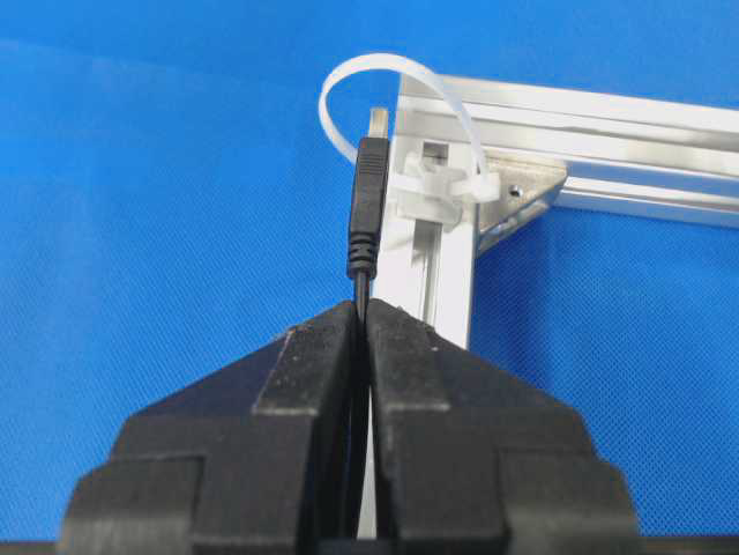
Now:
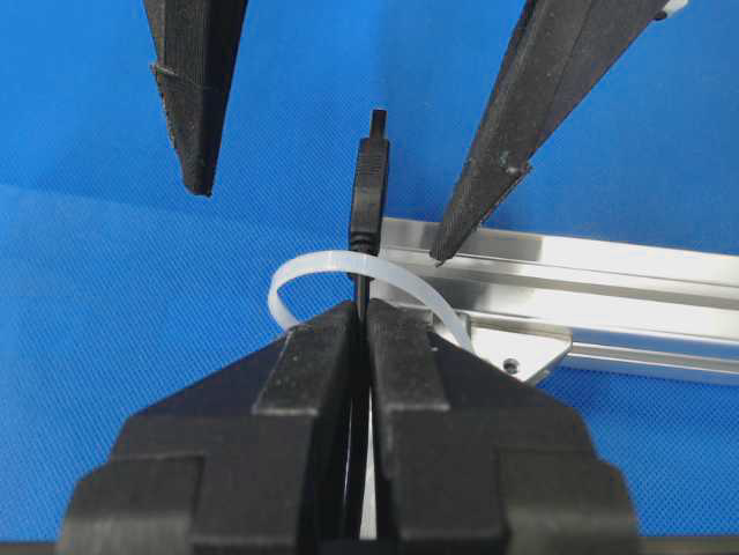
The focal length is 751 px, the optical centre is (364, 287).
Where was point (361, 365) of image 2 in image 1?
on the gripper
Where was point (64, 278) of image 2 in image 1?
[128, 127]
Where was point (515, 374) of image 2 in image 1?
[518, 198]
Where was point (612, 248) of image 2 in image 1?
[604, 97]
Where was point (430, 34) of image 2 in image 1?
out of view
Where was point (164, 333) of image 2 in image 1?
[216, 173]
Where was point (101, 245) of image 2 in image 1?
[159, 102]
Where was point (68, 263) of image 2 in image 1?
[132, 115]
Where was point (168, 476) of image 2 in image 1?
on the gripper
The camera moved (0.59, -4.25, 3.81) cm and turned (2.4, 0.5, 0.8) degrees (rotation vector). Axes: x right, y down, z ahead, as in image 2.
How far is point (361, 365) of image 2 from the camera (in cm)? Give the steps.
Match in image 1: it moves with the camera, so can't triangulate
Depth: about 14.5 cm
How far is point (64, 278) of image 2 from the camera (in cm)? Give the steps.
Match in image 1: (128, 127)
Lens distortion: small
Corrected for the turn = (128, 127) rotated by (-2.4, -0.5, -0.8) degrees = (121, 163)
Shift in y = 163 - 278 = -115 px
Pixels from centre = 163 - 287 = -124 px
Depth = (focal length * move down - pixels from centre * move ahead) / shift = (751 * (-4.25) - (-124) * 3.81) / (-115) = (-3191.75 - (-472.44)) / (-115) = -2719.31 / (-115) = 23.6 cm
